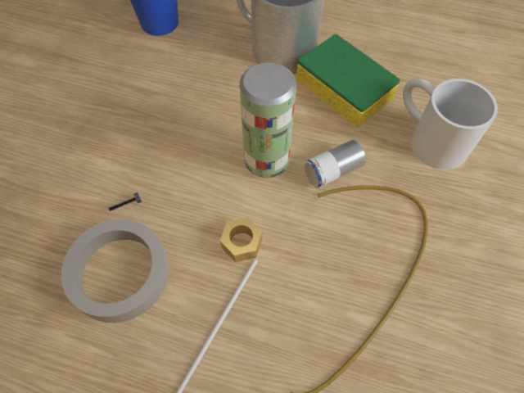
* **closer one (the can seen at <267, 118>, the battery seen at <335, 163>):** can
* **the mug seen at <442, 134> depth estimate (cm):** 48.9
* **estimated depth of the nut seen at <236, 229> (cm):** 48.6
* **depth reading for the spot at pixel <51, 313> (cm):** 45.6
